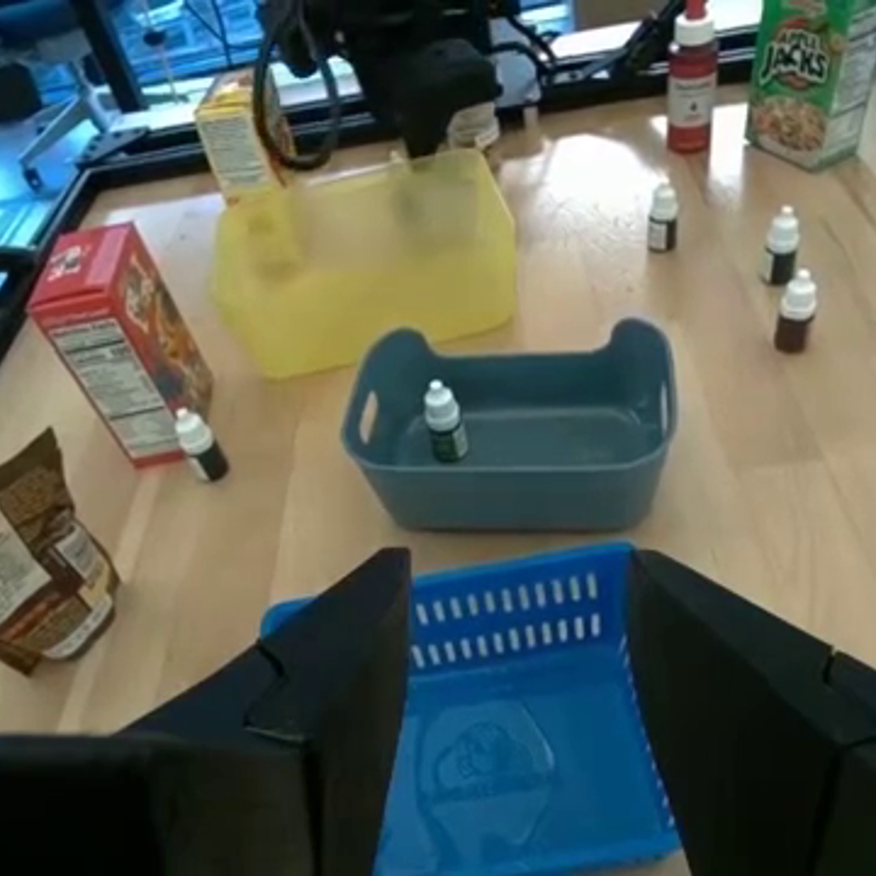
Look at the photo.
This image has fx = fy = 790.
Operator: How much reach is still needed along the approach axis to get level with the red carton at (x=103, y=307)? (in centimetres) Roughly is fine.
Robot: The red carton at (x=103, y=307): 30 cm.
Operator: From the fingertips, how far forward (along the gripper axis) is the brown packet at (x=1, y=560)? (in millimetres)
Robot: Roughly 206 mm.
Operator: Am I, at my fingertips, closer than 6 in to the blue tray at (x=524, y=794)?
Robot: nope
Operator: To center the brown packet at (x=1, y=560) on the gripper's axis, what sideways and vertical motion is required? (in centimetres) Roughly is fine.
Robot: Shift 20 cm to the left and 11 cm down.
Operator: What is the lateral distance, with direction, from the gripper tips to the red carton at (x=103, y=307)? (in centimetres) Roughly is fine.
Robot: Looks like 18 cm to the left.
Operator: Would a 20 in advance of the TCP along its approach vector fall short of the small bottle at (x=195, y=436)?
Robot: nope
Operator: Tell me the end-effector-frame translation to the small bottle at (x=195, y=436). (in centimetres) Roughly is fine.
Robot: The TCP reaches the small bottle at (x=195, y=436) after a tool-frame translation of 15 cm to the left, 9 cm down and 31 cm forward.
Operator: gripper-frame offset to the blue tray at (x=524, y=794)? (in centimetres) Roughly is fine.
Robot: The fingertips will meet the blue tray at (x=524, y=794) after a gripper-frame move of 2 cm to the right, 18 cm down and 14 cm forward.
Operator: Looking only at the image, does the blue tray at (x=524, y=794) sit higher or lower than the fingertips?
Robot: In the image, the blue tray at (x=524, y=794) appears lower than the fingertips.
